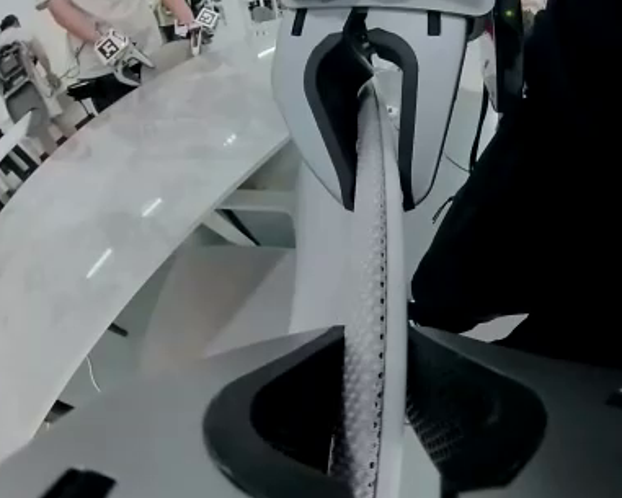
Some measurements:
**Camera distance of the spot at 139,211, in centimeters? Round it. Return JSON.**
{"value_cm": 33}

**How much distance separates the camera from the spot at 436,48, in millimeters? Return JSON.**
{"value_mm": 71}

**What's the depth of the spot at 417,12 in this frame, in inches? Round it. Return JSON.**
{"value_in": 3}

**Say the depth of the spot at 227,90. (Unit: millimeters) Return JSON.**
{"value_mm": 497}

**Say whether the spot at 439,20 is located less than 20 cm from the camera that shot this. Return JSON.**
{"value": true}

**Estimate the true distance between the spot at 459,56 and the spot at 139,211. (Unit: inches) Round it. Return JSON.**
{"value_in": 16}

